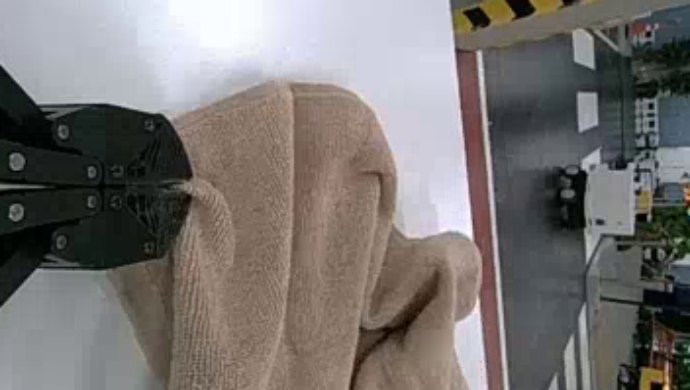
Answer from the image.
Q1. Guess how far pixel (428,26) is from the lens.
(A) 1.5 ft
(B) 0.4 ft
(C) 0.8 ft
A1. A

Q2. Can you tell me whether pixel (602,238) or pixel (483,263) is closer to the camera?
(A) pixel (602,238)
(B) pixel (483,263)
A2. B

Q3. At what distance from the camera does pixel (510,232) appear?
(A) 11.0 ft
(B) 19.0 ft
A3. A

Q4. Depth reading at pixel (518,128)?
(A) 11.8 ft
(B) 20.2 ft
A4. A

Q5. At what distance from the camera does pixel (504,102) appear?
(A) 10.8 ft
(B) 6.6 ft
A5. A

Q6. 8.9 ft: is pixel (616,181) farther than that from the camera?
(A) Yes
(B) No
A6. A

